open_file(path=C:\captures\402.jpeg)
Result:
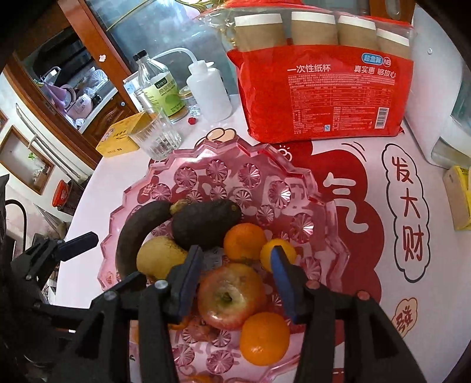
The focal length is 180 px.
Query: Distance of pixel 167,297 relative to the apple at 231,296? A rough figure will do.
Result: Best guess: 8 centimeters.
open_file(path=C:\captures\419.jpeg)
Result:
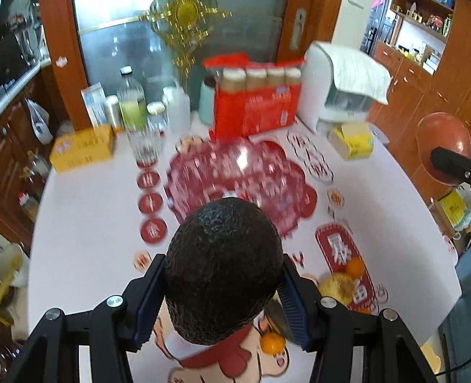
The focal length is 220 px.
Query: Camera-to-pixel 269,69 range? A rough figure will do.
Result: About 52 centimeters.
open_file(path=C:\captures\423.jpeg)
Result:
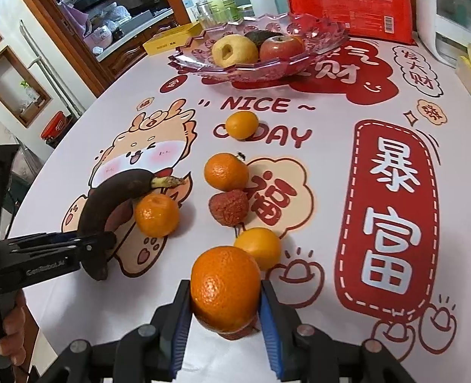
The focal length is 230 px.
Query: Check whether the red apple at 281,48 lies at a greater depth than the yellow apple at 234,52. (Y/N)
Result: N
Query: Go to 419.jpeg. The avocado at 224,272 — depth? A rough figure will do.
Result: I'd estimate 8 centimeters.
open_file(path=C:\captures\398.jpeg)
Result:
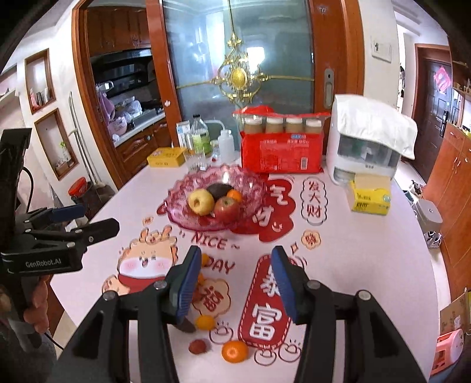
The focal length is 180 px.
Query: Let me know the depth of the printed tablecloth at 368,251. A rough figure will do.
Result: It's 35 centimeters away.
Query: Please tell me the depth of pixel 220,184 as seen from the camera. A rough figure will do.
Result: The camera is 51 centimeters from pixel 220,184.
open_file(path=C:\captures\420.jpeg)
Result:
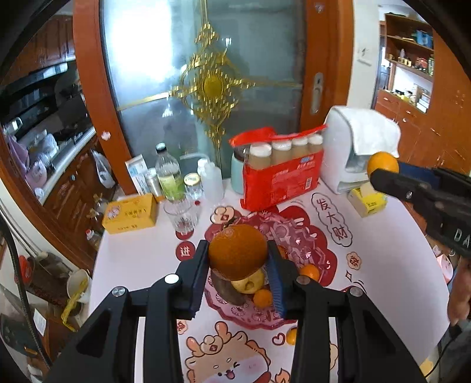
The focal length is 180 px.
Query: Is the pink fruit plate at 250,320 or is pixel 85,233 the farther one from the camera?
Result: I think pixel 85,233.
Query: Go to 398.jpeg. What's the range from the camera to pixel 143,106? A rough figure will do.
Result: I'd estimate 174 centimeters.
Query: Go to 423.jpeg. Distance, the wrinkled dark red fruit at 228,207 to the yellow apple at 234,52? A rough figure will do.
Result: ~25 centimeters
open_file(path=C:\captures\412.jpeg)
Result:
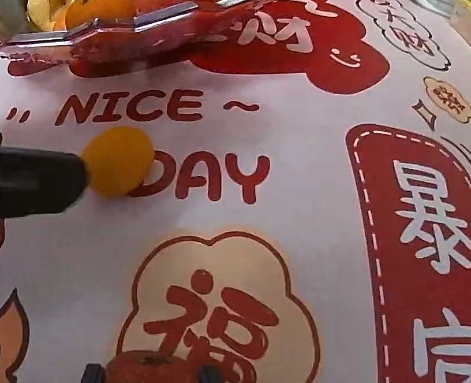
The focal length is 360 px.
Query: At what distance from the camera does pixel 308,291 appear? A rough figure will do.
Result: Estimated at 14 centimeters.
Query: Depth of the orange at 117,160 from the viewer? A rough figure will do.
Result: The camera is 15 centimeters from the orange at 117,160.
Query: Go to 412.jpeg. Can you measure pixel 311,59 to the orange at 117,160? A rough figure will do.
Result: Just about 18 centimeters.
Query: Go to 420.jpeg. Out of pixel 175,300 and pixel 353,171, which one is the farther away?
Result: I think pixel 353,171.
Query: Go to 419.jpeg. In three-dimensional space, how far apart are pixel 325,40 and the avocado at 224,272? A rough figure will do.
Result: About 80 centimeters, straight-line.
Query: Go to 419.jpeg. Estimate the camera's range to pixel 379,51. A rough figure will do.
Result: Approximately 153 centimeters.
